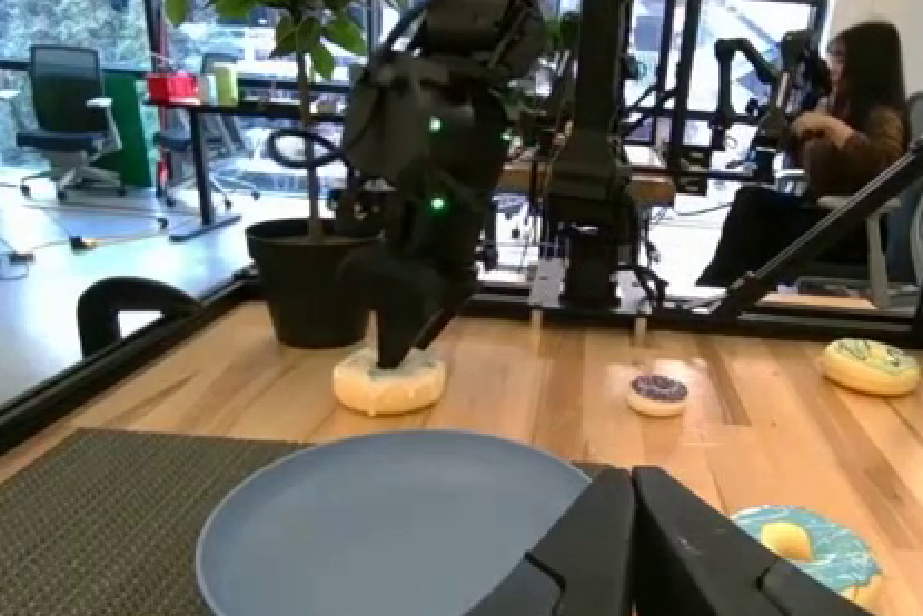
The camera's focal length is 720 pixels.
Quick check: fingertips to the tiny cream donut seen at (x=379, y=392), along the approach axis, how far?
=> 387 mm
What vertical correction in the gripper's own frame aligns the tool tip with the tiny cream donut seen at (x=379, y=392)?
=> 131 mm down
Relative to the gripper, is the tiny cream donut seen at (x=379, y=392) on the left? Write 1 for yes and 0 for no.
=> 1
